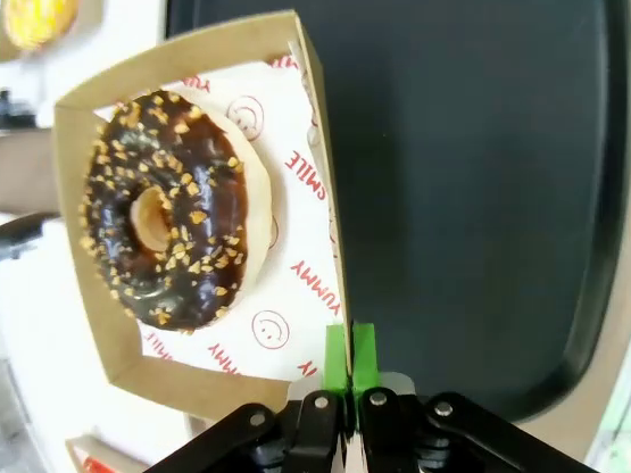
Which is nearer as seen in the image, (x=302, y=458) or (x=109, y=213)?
(x=302, y=458)

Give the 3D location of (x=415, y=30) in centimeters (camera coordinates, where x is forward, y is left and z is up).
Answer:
(19.1, -5.2, 10.7)

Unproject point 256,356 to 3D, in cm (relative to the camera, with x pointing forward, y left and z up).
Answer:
(16.7, 2.5, -5.0)

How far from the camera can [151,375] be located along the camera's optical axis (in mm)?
182

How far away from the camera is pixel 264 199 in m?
0.139

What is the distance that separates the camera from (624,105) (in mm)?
161

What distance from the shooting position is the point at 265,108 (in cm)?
14.2

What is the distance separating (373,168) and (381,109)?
32 millimetres

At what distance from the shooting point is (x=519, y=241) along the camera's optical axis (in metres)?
0.200

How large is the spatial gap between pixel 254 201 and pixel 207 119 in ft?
0.102

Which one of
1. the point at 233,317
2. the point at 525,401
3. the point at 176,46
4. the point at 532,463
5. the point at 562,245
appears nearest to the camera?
the point at 532,463

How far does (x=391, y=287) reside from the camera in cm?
22.8

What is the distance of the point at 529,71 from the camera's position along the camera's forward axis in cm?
17.8

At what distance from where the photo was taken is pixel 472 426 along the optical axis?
0.274 ft

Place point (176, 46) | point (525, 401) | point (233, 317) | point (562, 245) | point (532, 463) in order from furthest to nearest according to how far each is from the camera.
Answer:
1. point (525, 401)
2. point (562, 245)
3. point (233, 317)
4. point (176, 46)
5. point (532, 463)

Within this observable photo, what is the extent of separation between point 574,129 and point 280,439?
196 millimetres

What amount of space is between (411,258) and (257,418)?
5.80 inches

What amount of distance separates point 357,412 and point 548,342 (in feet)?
0.525

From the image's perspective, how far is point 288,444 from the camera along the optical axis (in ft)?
0.290

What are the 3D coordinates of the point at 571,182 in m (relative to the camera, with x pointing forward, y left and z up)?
(0.184, -0.133, 0.028)

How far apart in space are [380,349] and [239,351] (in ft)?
0.332

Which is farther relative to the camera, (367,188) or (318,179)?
(367,188)

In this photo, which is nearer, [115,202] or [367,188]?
[115,202]
